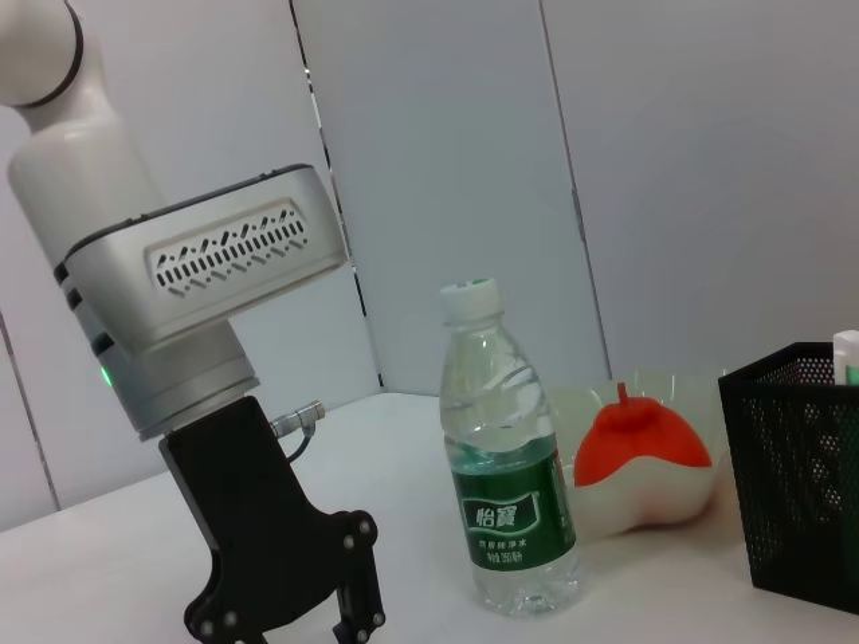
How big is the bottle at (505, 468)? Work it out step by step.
Real size ≈ 17.6 cm
Opposite edges: (468, 283), (535, 613)
Size in pixels = sqrt((535 - 468)^2 + (613 - 283)^2) = 337 px
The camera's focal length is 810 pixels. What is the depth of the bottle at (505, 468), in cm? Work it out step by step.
Depth = focal length * real size / size in pixels = 810 * 17.6 / 337 = 42.3 cm
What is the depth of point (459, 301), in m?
0.416
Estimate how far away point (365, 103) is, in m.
0.921
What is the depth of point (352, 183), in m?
0.988
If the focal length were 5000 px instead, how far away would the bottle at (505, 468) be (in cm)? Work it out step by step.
Depth = focal length * real size / size in pixels = 5000 * 17.6 / 337 = 261.1 cm
